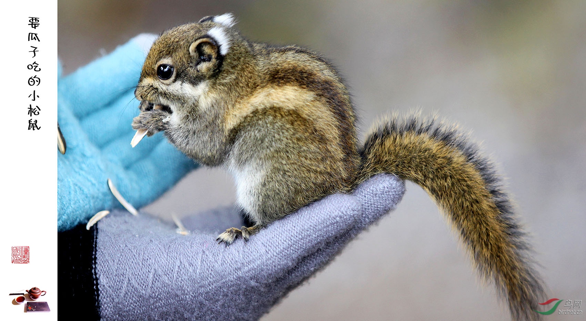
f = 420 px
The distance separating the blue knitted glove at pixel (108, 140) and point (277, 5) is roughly 10 cm.
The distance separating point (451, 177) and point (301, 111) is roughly 6 cm.
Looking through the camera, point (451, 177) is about 14 cm away.
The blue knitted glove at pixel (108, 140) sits 20 cm from the camera.
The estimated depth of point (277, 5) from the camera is 17 cm.
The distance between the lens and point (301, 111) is 14 cm.
